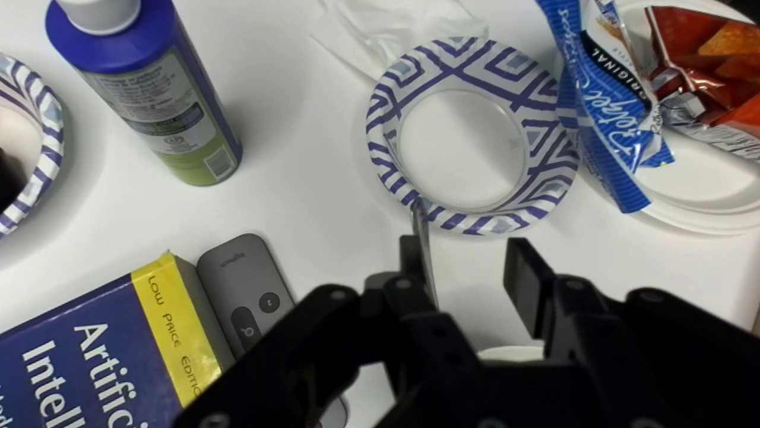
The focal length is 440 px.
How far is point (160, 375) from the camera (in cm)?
22.8
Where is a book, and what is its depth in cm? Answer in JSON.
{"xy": [109, 363], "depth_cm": 22.7}
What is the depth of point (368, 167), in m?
0.320
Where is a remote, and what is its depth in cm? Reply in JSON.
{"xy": [241, 278], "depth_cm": 28.1}
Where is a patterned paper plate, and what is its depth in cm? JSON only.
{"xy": [476, 66], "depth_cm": 33.3}
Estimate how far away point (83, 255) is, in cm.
28.3
